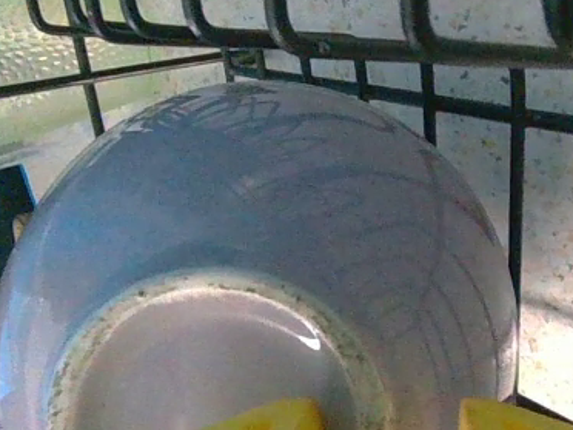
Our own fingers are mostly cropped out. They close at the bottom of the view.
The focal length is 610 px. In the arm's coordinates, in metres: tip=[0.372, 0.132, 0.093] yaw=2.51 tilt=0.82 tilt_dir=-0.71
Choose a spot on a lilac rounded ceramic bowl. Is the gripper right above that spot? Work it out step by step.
Lilac rounded ceramic bowl: at (267, 230)
Spot straight below the gripper: (385, 429)
Offset right in the picture: about -0.017 m
Offset up in the picture: about 0.031 m
Picture right, in the arm's axes = (cos(yaw), sin(yaw)) = (cos(2.51), sin(2.51)) = (-0.807, 0.590)
Picture up, in the arm's axes = (-sin(yaw), cos(yaw)) = (-0.590, -0.807)
Move = offset right * picture right + offset up * picture up = -0.017 * (-0.807, 0.590) + 0.031 * (-0.590, -0.807) = (-0.005, -0.035) m
Target = tip + move = (0.372, 0.132) + (-0.005, -0.035) = (0.367, 0.097) m
Distance to move = sqrt((-0.005)^2 + (-0.035)^2) = 0.035 m
Lined up (within 0.02 m)? 0.035 >= 0.02, so no
